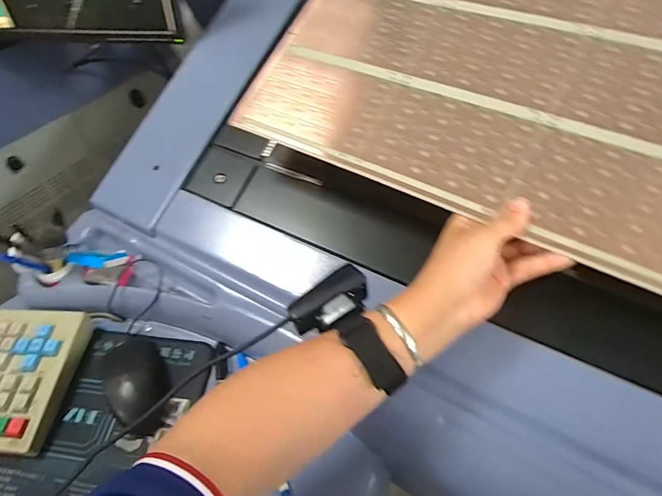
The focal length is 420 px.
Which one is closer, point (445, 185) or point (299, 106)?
point (445, 185)

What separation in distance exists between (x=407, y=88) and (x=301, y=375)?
30.4 cm

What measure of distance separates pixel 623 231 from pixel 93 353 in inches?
22.03

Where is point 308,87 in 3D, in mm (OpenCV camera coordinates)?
(-26, -173, 449)

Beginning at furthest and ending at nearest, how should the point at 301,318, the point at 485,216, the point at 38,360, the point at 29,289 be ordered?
the point at 29,289
the point at 38,360
the point at 485,216
the point at 301,318

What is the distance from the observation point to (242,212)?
0.53 meters

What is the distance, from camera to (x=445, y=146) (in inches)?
15.93

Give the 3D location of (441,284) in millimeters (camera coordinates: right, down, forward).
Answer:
(83, 28, 331)

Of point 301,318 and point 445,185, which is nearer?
point 301,318

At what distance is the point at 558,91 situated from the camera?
404 mm

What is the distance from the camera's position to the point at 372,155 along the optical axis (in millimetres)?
414

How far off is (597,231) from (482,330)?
12.8 centimetres

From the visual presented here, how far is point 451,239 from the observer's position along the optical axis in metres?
0.37

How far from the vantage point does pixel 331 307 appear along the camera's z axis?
0.34 meters

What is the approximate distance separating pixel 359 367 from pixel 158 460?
14.6 cm

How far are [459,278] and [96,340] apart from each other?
0.44m

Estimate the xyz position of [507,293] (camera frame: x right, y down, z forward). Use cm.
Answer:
(14.9, 3.9, 37.2)

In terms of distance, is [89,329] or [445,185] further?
[89,329]

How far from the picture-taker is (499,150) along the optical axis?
1.292ft

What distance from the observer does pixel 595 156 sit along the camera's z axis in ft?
1.24

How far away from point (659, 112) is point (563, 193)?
0.361 ft

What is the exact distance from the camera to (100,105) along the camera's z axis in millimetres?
954

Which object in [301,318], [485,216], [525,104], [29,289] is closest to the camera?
[301,318]
